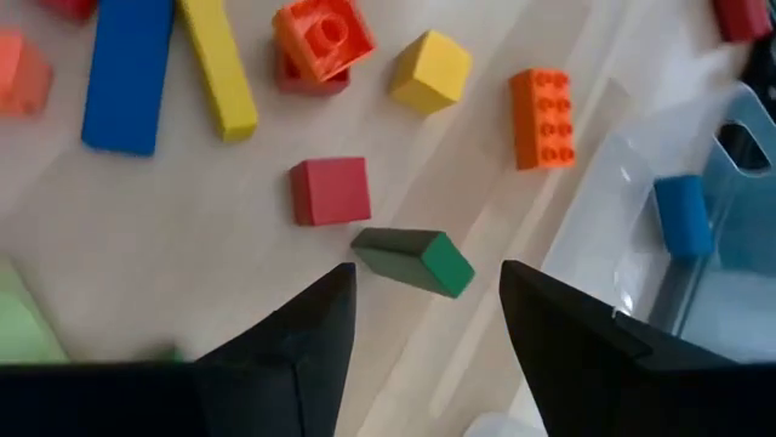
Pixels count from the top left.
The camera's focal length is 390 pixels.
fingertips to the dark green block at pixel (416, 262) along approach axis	4.3cm
